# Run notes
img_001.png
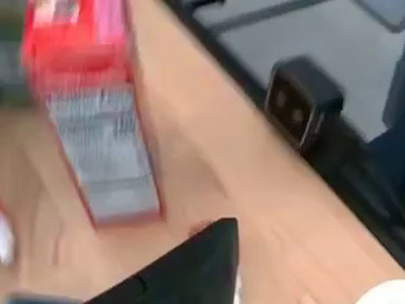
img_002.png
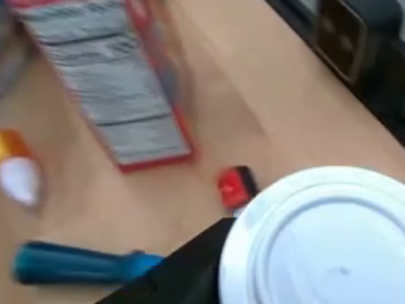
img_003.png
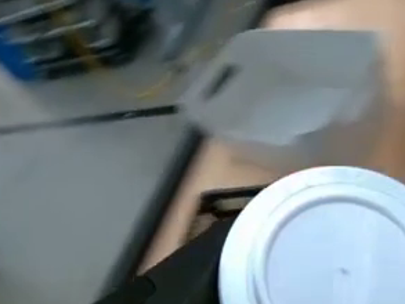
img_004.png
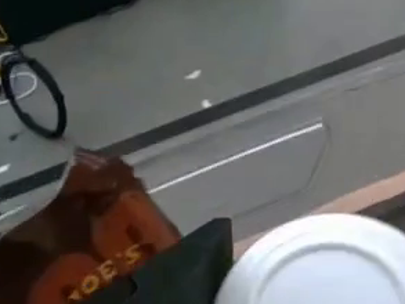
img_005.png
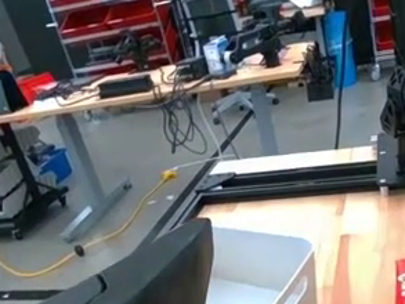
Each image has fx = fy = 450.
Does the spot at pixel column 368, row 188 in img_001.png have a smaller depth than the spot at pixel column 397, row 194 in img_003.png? no
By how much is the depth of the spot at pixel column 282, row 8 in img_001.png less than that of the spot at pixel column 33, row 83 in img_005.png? 95.9 centimeters
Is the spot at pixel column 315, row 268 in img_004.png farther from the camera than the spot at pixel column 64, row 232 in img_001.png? no
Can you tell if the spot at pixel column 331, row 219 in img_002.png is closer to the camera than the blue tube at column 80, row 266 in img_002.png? yes
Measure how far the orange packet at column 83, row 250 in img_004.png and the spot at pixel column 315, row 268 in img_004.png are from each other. 5.1 centimeters
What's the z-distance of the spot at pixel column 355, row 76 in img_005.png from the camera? 424.8 centimeters
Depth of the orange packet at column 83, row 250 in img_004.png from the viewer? 10.4 centimeters
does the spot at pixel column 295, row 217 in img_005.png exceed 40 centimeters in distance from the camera yes
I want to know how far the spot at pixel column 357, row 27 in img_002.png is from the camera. 22.4 centimeters
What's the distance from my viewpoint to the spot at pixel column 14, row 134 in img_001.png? 32.3 centimeters
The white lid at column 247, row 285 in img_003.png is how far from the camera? 7.6 centimeters
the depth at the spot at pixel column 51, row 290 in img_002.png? 22.0 centimeters
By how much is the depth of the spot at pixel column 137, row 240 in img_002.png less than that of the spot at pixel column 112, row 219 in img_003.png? 182.6 centimeters
